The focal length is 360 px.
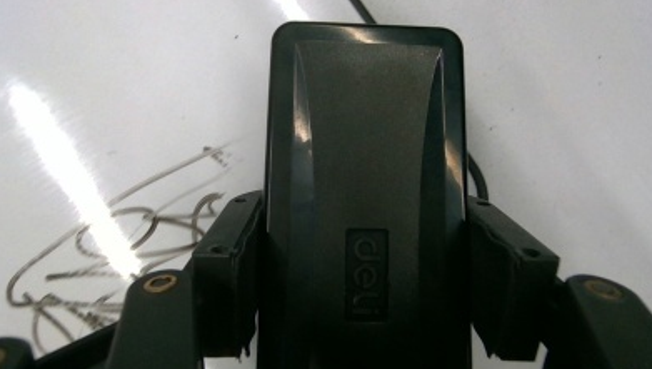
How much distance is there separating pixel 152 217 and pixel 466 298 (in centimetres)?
9.0

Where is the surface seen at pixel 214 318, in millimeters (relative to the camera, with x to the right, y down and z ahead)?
(-20, 24, 63)

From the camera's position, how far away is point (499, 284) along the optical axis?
0.066 meters

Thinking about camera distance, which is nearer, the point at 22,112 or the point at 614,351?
the point at 614,351

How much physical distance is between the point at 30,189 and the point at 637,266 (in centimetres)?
20.1

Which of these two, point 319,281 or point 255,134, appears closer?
point 319,281

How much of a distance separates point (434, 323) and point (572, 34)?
129mm

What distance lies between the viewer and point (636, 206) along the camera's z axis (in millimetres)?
130

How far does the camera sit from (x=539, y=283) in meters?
0.062

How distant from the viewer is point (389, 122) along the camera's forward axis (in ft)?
0.258

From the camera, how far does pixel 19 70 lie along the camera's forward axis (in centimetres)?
11.2

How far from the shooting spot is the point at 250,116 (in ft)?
0.383

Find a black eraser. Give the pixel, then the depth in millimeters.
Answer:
(366, 182), 76 millimeters

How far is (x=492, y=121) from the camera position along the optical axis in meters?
0.129

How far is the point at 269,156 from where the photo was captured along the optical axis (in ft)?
0.257

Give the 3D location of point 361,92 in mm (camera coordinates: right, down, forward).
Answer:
(8, -20, 80)

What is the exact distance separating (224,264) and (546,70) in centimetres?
13.4
